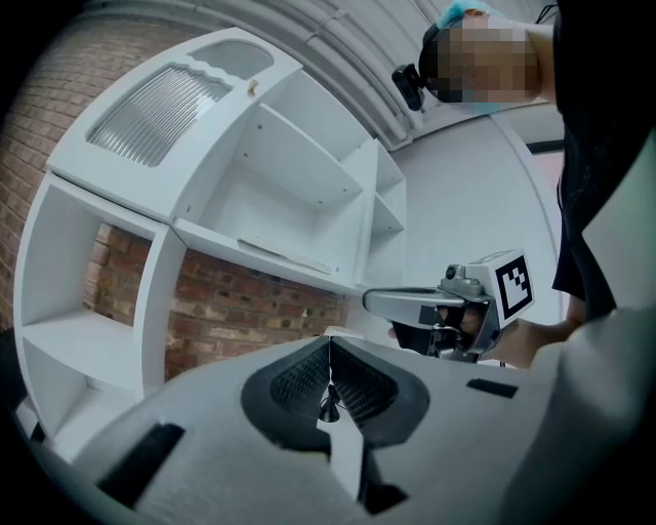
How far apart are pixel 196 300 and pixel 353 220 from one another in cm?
54.7

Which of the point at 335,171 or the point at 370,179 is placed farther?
the point at 370,179

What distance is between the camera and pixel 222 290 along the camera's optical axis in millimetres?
440

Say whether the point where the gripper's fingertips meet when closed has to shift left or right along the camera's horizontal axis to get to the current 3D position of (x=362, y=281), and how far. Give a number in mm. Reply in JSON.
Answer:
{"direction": "right", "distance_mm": 85}

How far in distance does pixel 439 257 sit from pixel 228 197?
41.34 inches

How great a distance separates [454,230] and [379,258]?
0.555 metres

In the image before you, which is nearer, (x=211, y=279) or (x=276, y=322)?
(x=211, y=279)

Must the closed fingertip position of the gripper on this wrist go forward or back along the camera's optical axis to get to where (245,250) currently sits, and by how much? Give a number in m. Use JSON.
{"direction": "forward", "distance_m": 0.124}

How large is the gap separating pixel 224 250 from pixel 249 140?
1.061 ft

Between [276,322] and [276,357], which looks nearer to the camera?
[276,357]

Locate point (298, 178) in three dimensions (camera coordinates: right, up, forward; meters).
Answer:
(-0.096, 0.272, 0.470)

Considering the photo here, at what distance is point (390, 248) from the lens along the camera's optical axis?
0.654 meters

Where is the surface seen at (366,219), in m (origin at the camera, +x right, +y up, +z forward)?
(0.113, 0.122, 0.439)

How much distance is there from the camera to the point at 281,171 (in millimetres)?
447

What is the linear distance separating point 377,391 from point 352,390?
0.084 feet

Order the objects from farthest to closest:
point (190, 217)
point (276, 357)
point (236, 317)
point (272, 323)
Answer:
1. point (272, 323)
2. point (236, 317)
3. point (190, 217)
4. point (276, 357)

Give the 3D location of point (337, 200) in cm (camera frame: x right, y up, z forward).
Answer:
(3.6, 22.4, 54.4)

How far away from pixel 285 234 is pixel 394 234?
18.23 inches

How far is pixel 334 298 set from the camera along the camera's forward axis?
0.761 metres

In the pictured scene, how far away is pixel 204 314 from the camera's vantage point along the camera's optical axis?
0.394 metres

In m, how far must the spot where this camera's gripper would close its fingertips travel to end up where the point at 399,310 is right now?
0.066

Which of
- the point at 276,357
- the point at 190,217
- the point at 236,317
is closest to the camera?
the point at 276,357

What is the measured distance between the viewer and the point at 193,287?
0.379 meters

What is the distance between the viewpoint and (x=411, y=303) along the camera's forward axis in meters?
0.132

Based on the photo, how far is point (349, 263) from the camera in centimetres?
43.1

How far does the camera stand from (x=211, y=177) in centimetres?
27.4

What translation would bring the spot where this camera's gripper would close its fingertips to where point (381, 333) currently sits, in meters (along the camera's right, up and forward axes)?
(0.213, -0.244, 0.473)
